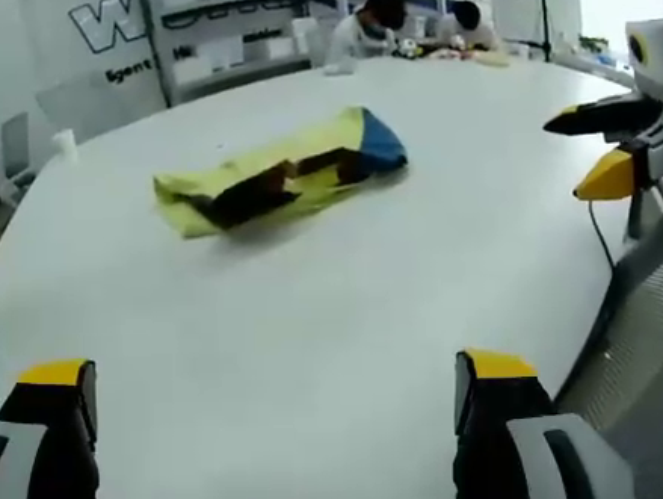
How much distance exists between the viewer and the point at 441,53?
1248 mm

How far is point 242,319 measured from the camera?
0.773ft

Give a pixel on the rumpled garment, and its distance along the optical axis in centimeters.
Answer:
[280, 171], 28.3 centimeters

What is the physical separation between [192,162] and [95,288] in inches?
11.63

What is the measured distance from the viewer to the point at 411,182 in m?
0.375

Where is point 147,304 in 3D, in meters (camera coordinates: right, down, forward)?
(-0.160, 0.053, 0.249)

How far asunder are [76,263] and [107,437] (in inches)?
9.49

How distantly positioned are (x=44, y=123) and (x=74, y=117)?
4.602 feet

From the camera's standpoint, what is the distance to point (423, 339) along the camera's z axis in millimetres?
212

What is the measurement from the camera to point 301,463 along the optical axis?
0.152 meters

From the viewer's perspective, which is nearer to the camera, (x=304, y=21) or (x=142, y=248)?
(x=142, y=248)

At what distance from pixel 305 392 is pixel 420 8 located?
4300 millimetres

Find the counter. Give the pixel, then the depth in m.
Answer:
(287, 319), 0.235 m

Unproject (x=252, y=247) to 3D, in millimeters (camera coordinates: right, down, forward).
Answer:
(-76, -2, 304)

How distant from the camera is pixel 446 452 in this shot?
149 millimetres

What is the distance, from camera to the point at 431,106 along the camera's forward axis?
61.6 centimetres

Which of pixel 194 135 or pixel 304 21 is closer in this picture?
pixel 194 135

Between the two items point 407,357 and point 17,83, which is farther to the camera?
point 17,83

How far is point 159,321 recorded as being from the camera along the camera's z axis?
0.234 metres
